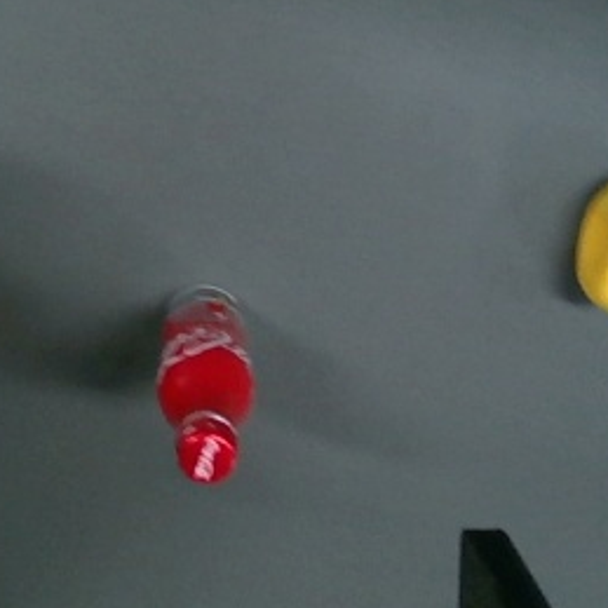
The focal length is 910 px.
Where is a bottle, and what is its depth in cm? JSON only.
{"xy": [207, 383], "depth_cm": 46.1}
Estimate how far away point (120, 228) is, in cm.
58.1
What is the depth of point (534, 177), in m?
0.585
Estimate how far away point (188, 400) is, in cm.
45.4
